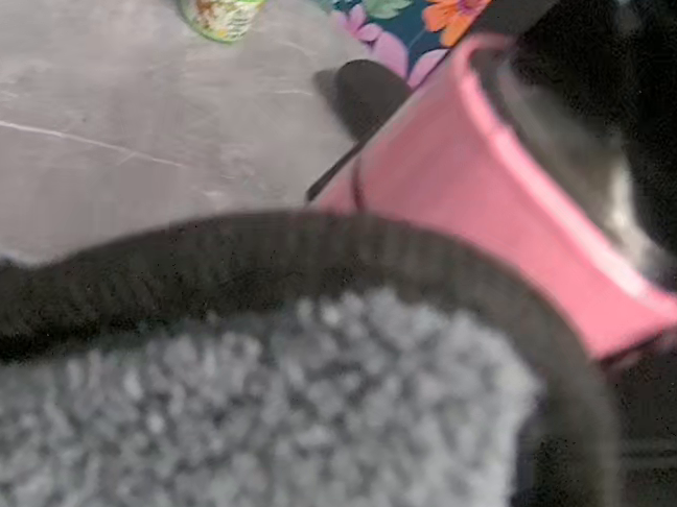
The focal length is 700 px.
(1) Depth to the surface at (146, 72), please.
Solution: about 51.3 centimeters
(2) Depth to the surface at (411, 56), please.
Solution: about 76.2 centimeters
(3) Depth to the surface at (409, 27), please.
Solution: about 75.3 centimeters
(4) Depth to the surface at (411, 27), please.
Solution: about 75.2 centimeters
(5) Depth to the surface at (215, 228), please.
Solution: about 5.6 centimeters
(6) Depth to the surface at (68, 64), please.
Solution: about 47.2 centimeters
